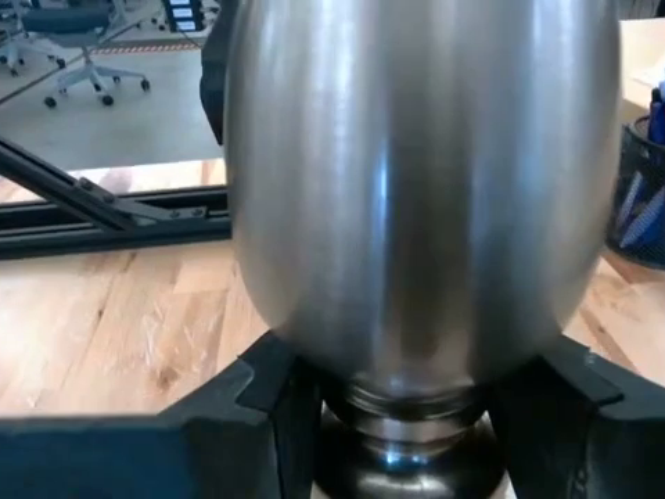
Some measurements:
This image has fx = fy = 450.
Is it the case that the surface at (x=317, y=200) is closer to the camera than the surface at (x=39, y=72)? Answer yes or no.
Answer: yes
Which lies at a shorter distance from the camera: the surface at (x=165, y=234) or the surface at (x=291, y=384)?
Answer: the surface at (x=291, y=384)
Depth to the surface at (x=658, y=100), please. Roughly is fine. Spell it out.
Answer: thirty centimetres
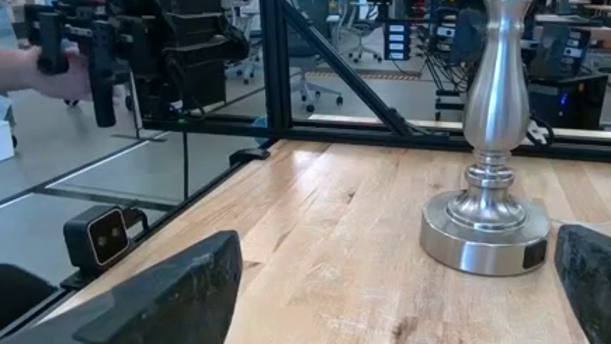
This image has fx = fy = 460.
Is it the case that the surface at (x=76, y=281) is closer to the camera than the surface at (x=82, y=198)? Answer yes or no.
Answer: yes
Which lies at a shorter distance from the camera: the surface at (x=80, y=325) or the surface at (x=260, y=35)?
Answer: the surface at (x=80, y=325)
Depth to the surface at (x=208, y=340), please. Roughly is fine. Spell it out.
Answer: nine centimetres
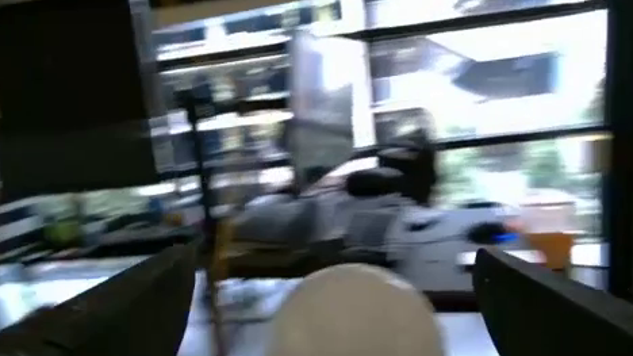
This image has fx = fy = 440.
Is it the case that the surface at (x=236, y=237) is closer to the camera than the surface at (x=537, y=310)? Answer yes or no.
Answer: no
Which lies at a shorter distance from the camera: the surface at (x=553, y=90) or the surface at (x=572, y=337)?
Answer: the surface at (x=572, y=337)
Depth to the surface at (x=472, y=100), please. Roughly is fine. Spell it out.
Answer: two hundred forty-six centimetres
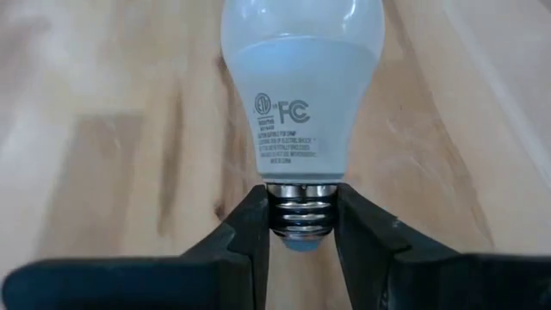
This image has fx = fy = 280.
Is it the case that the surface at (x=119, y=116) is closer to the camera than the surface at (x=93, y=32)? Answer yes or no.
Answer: yes
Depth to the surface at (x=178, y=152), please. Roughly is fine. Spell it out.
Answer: sixteen centimetres
